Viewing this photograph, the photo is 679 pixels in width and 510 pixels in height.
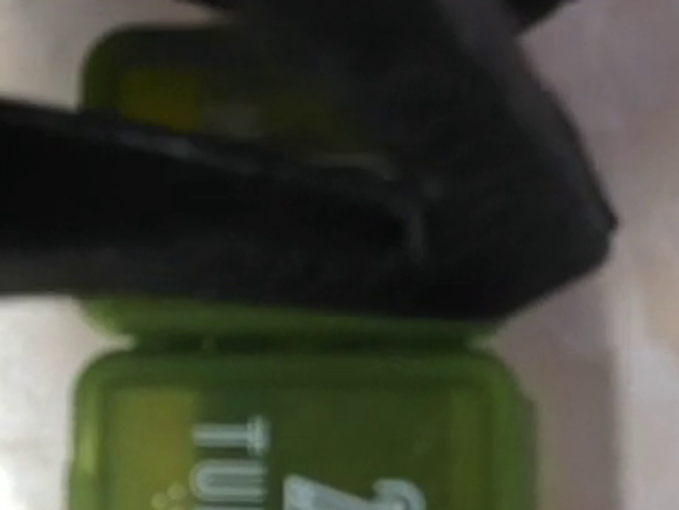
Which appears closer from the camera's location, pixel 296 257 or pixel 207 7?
pixel 296 257

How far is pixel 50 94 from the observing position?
5.01 inches

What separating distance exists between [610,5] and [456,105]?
0.213ft

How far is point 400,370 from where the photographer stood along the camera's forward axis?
0.321 feet

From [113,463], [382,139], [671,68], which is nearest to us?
[382,139]

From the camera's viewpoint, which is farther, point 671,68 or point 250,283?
point 671,68

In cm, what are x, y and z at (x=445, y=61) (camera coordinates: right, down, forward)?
(0.6, -1.1, 6.1)

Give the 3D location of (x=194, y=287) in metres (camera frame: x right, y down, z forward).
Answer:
(-0.011, 0.002, 0.081)

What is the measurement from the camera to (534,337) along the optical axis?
0.12 meters

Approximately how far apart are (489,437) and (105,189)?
4.1 cm

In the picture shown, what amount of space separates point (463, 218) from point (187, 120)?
3.2 cm

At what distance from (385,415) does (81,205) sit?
0.115ft

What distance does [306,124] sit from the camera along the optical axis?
98 mm

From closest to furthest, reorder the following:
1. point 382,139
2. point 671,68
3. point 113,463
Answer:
point 382,139 < point 113,463 < point 671,68

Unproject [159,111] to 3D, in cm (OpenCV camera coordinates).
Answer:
(-1.6, -1.3, 9.9)

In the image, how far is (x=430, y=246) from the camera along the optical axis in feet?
0.27

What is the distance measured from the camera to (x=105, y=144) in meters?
0.08

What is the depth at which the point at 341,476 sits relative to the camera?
0.317ft

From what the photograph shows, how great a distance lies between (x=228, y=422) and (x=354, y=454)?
0.01 m

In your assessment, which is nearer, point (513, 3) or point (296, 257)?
point (296, 257)

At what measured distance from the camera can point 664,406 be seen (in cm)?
11.7

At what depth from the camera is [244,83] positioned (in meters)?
0.10
